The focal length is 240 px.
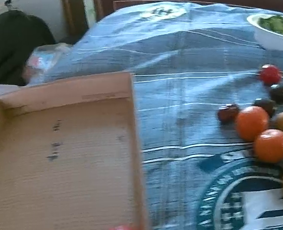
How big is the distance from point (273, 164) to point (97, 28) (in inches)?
20.88

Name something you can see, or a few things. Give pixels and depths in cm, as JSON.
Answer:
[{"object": "shallow cardboard tray", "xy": [27, 163], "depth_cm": 24.5}]

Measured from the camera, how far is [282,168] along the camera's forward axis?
195 millimetres

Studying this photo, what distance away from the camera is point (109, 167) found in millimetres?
228

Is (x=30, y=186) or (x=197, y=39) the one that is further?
(x=197, y=39)

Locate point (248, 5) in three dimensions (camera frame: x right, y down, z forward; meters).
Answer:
(0.371, -0.453, 0.797)

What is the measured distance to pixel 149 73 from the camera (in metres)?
0.367

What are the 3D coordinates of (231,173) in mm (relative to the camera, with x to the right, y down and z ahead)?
(82, 52, 201)

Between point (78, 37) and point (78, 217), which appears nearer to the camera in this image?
point (78, 217)

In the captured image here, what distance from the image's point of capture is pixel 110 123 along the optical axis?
282 mm

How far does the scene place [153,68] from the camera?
37.1 cm

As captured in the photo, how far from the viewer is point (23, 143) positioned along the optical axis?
0.274 m

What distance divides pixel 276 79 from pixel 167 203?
0.237 metres

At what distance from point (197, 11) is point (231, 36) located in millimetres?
215

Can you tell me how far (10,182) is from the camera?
22.7 cm

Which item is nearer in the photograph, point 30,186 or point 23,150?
point 30,186

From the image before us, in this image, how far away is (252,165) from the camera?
8.04 inches

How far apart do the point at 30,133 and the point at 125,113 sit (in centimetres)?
12.7
